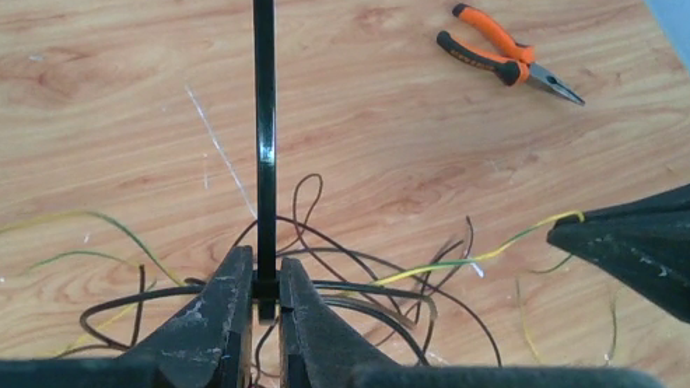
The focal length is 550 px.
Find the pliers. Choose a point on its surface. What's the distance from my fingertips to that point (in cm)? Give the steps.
Where the fingertips would meet: pixel (263, 265), depth ~ 14.9 cm
Pliers: pixel (517, 66), depth ~ 53.3 cm
Ahead = object depth - fingertip depth = 53.3 - 14.9 = 38.4 cm
Right of the fingertips ~ 24.7 cm
Down from the fingertips ~ -14.6 cm
Distance = sqrt(ahead**2 + right**2 + down**2) = sqrt(38.4**2 + 24.7**2 + (-14.6)**2) = 47.9 cm
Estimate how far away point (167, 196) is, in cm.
43.5
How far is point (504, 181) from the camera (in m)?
0.51
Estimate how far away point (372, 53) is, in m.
0.53
